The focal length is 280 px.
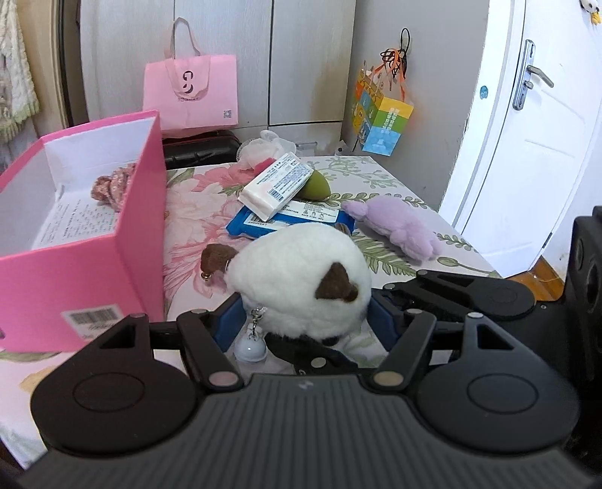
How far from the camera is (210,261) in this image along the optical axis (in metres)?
0.190

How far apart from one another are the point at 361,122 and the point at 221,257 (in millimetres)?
807

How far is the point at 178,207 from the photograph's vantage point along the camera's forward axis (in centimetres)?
33.4

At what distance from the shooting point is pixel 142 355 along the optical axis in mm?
61

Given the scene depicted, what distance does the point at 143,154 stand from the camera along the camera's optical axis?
8.20 inches

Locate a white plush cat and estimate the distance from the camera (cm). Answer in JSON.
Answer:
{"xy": [297, 278], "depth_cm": 13.3}

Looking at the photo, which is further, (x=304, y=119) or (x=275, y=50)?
(x=304, y=119)

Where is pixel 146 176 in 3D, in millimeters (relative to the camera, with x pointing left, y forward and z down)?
(140, 218, -49)

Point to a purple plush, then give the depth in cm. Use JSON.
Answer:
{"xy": [398, 225], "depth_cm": 28.8}

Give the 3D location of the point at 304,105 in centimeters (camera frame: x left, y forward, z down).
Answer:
(-0.2, 106.9, -51.7)

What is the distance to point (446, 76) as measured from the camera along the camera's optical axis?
0.596 meters

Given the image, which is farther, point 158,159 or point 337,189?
point 337,189

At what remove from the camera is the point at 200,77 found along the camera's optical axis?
29.88 inches

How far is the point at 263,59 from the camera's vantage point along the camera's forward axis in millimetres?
889

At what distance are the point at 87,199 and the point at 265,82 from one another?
82.5 centimetres

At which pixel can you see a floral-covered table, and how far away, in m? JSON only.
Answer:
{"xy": [196, 199], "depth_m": 0.351}

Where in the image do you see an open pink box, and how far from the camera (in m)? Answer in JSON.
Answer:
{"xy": [124, 240], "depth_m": 0.137}

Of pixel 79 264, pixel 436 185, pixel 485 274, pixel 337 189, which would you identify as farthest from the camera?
pixel 436 185

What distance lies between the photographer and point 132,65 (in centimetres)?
69.9

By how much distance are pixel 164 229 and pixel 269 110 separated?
0.868m

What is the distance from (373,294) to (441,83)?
729mm
